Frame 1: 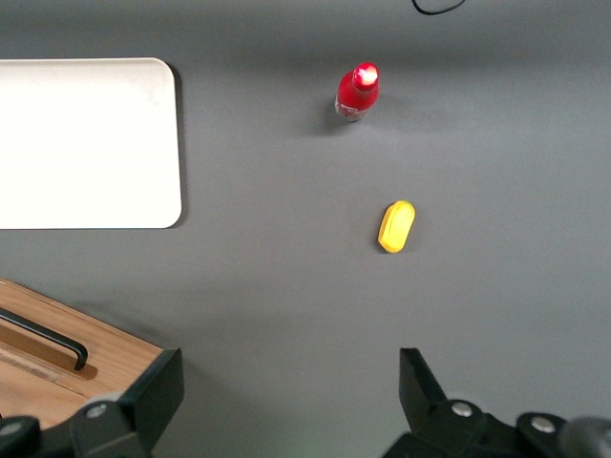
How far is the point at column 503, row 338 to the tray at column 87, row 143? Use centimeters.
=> 76.1 cm
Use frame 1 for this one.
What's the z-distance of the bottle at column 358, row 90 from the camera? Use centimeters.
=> 43.5 cm
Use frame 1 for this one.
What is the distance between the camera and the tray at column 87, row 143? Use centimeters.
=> 58.2 cm
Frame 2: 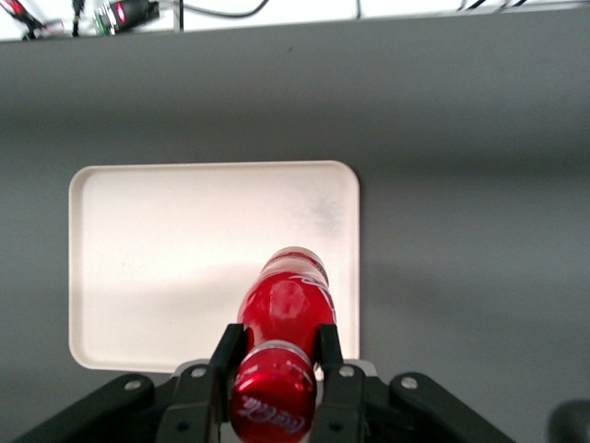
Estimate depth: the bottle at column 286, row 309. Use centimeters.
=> 14.6 cm
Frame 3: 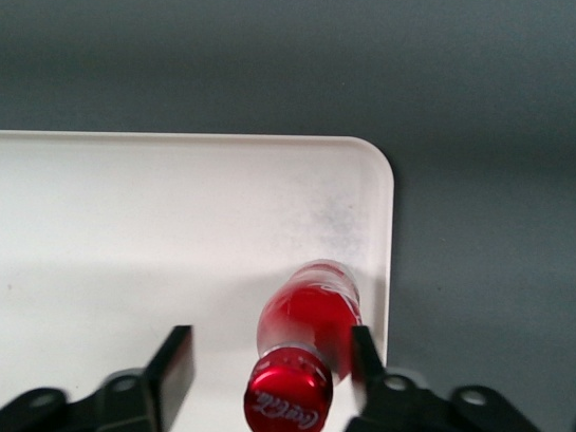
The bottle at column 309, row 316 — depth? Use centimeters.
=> 18.0 cm
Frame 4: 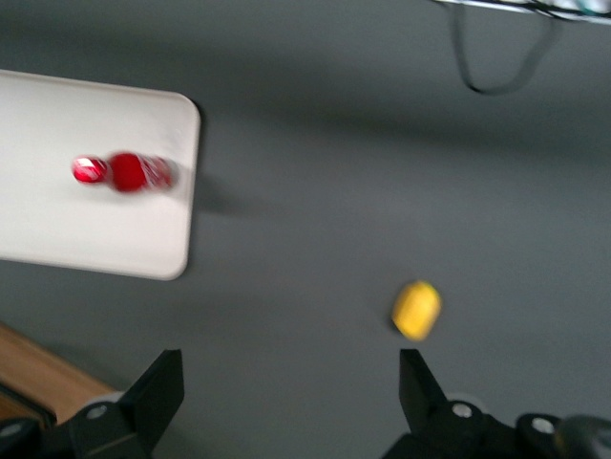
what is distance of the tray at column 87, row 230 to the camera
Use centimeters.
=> 53.7 cm
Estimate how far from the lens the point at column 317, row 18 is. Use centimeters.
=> 51.4 cm
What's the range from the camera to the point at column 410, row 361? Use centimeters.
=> 12.4 cm
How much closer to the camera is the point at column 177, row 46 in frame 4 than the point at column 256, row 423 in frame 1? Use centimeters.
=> 13.9 cm
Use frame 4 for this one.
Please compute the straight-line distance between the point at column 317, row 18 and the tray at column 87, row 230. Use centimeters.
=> 45.0 cm
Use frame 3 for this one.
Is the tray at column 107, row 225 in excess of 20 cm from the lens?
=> yes
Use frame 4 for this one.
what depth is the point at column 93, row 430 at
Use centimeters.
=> 8.9 cm
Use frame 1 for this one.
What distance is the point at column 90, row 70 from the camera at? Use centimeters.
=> 56.6 cm
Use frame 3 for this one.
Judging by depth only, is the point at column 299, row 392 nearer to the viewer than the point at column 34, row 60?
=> yes
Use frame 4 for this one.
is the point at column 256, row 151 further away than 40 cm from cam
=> yes
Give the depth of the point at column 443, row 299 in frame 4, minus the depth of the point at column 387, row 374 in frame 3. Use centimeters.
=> 45.4 cm
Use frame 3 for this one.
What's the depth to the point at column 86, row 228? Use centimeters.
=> 32.2 cm
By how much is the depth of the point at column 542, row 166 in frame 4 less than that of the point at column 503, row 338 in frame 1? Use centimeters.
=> 8.4 cm
